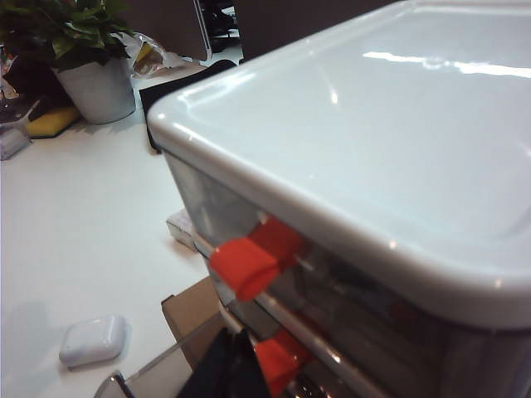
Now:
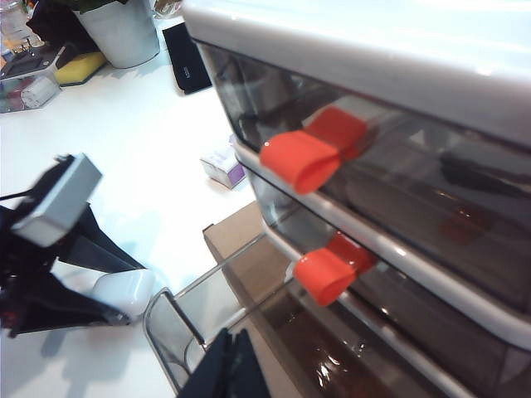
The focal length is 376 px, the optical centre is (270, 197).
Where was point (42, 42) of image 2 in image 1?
[17, 94]
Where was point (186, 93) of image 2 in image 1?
[158, 152]
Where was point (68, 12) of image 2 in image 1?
[46, 68]
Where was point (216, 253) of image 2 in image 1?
[175, 329]
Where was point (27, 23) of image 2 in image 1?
[4, 76]
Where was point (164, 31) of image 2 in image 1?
[141, 91]
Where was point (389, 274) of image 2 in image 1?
[329, 368]
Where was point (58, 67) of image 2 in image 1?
[31, 120]
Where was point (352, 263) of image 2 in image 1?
[295, 358]
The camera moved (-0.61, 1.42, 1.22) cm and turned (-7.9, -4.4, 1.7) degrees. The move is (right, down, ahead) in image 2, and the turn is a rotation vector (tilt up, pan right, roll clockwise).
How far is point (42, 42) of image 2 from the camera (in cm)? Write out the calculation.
Same point in image 1: (17, 94)
Lens distortion: small
With the camera's turn undone = (17, 94) rotated by (7.9, 4.4, -1.7) degrees = (43, 50)
Shift in y = 50 - 42 = 8 px, too small to triangulate
Depth by eye ≈ 99.5 cm
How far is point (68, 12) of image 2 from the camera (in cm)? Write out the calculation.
Same point in image 1: (46, 68)
Lens distortion: small
With the camera's turn undone = (46, 68) rotated by (7.9, 4.4, -1.7) degrees = (68, 20)
Shift in y = 20 - 12 = 8 px, too small to triangulate
Depth by eye ≈ 87.5 cm
